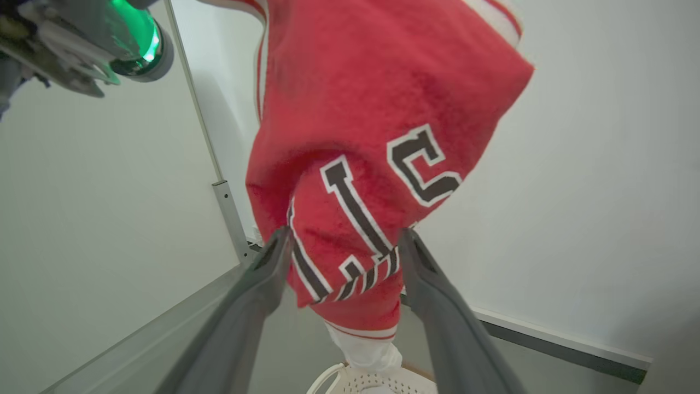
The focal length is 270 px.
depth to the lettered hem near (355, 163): 10.5 cm.
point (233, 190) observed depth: 108.5 cm.
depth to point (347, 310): 16.7 cm.
